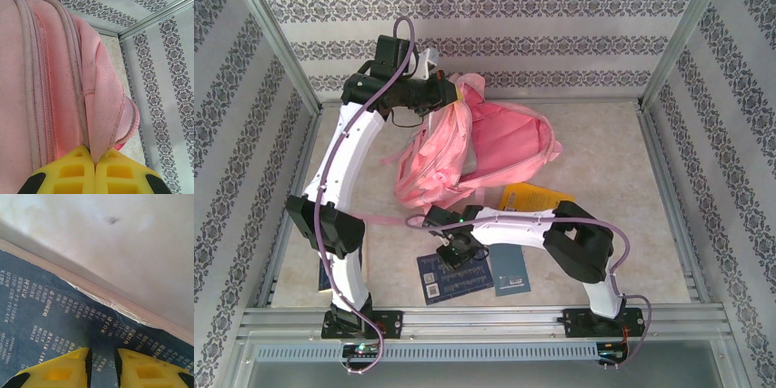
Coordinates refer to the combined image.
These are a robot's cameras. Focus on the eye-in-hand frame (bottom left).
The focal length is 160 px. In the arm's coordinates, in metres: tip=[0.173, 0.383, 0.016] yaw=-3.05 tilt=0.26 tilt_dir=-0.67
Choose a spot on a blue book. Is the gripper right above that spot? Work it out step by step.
Blue book: pixel (33, 313)
Where the gripper would land: (105, 353)
Error right in the picture ≈ -0.042 m
Error up in the picture ≈ 0.023 m
Picture right, in the arm's axes = (cos(yaw), sin(yaw)) = (cos(-3.05), sin(-3.05)) = (-0.996, -0.091)
Picture up, in the arm's axes = (-sin(yaw), cos(yaw)) = (0.091, -0.996)
Move = error right × picture right + error up × picture up = -0.042 × (-0.996, -0.091) + 0.023 × (0.091, -0.996) = (0.044, -0.019) m
Goal = tip + move = (0.173, 0.383) + (0.044, -0.019) = (0.217, 0.364) m
Length of the move = √(0.044² + (-0.019)²) = 0.048 m
Lined up (within 0.02 m)? 0.048 ≥ 0.02, so no
